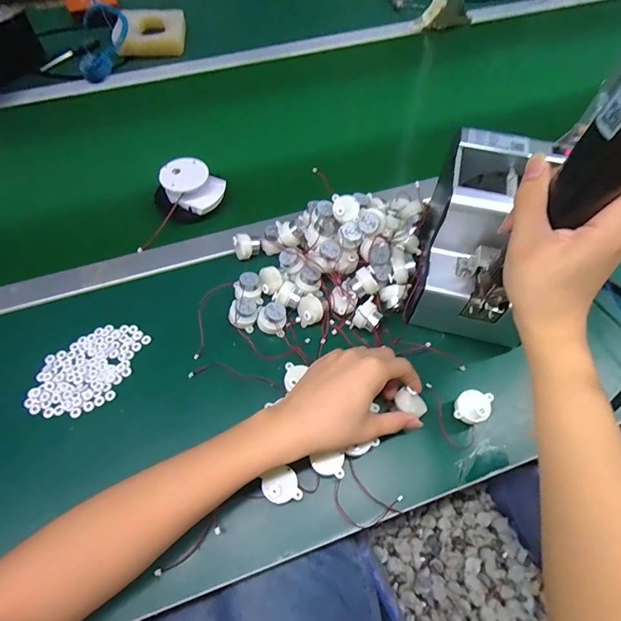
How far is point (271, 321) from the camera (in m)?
0.43
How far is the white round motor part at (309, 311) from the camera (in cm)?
45.0
